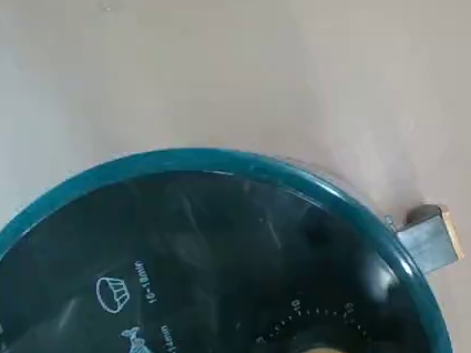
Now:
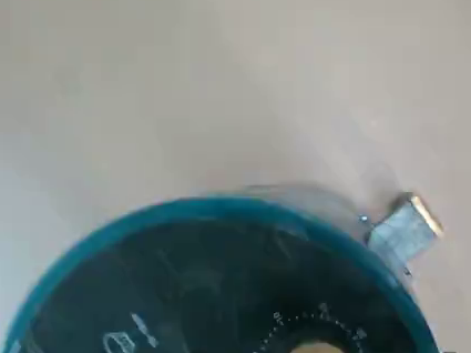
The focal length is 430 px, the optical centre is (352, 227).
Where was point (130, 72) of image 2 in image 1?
[178, 5]
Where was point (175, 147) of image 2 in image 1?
[205, 95]
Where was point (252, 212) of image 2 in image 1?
[298, 184]
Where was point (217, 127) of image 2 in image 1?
[254, 86]
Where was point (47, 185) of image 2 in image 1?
[60, 99]
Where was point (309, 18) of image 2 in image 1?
[378, 0]
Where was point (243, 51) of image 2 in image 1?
[301, 16]
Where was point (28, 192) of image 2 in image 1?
[38, 101]
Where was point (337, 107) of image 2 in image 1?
[382, 99]
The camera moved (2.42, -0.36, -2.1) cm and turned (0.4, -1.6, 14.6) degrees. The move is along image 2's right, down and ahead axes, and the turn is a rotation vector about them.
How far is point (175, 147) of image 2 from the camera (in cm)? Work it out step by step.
Same point in image 1: (205, 95)
Lens distortion: small
With the camera's turn undone = (205, 95) rotated by (-0.4, 1.6, -14.6) degrees = (191, 139)
Shift in x = 191 − 175 = 16 px
Pixels from centre = 191 − 352 = -161 px
Depth = (focal length × move right − pixels from centre × move ahead) / shift = (430 × 2.42 − (-161) × (-2.1)) / 16 = (1040.6 − 338.1) / 16 = 702.5 / 16 = 43.9 cm
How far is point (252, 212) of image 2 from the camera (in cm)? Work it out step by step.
Same point in image 1: (298, 184)
Lens distortion: small
With the camera's turn undone = (298, 184) rotated by (-0.4, 1.6, -14.6) degrees = (301, 201)
Shift in x = 301 − 252 = 49 px
Pixels from centre = 301 − 352 = -51 px
Depth = (focal length × move right − pixels from centre × move ahead) / shift = (430 × 2.42 − (-51) × (-2.1)) / 49 = (1040.6 − 107.1) / 49 = 933.5 / 49 = 19.1 cm
